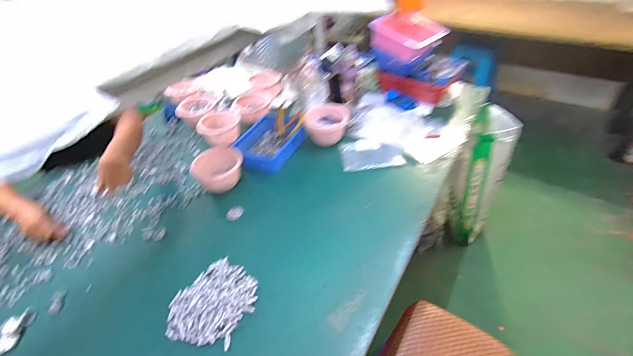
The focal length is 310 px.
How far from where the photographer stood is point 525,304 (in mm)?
1486

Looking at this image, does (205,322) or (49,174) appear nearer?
(205,322)

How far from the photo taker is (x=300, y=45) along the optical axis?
1.331m

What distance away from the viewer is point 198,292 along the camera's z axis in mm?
718

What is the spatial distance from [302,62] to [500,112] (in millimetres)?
966

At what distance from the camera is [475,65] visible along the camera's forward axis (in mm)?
2516

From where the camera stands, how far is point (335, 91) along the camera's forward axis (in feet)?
3.964

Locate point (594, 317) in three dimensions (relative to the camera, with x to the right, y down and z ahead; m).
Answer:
(1.351, 0.679, 1.524)

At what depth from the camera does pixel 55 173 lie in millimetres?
1090

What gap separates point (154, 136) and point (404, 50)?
105.0cm

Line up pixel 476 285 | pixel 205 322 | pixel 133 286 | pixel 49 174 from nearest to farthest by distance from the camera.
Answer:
pixel 205 322, pixel 133 286, pixel 49 174, pixel 476 285

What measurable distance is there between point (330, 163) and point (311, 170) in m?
0.069

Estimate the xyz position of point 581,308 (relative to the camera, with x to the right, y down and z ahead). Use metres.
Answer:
(1.310, 0.648, 1.547)

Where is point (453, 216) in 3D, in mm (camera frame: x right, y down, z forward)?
(732, 207, 1678)

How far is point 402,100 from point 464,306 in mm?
1009

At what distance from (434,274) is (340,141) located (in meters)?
0.926

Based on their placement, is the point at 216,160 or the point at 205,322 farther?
the point at 216,160

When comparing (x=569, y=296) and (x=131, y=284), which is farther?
(x=569, y=296)

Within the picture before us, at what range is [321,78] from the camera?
1387 millimetres

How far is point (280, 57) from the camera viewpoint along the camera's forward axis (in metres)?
1.340

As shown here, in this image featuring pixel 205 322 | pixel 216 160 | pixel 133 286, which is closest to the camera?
pixel 205 322

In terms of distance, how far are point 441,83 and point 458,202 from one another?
644 mm

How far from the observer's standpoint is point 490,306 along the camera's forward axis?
1.459 meters
